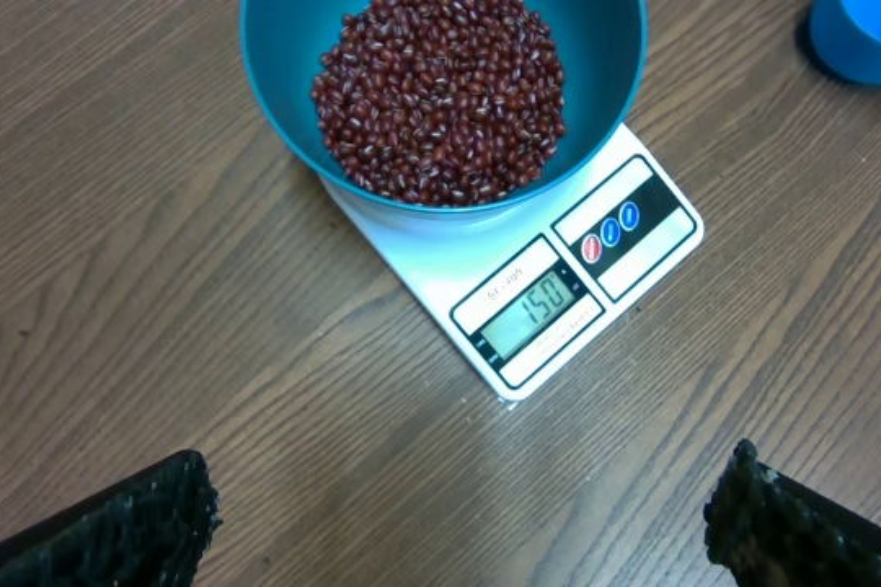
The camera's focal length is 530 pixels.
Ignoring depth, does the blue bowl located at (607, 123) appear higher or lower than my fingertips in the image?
higher
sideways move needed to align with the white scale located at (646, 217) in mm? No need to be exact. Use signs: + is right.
+97
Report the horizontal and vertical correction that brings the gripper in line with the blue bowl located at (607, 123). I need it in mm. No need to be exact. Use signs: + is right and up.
+57, +39
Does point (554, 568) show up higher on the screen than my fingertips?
no
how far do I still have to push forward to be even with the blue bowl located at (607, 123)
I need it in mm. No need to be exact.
164
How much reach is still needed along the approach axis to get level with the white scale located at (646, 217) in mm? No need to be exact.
214
